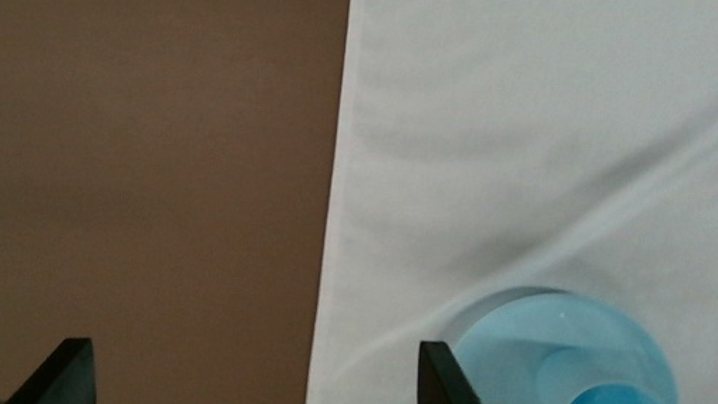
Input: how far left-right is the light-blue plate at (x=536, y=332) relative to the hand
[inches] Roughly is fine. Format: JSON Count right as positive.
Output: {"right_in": 9}
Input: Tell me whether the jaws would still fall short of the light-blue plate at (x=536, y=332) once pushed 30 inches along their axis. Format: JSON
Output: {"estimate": false}
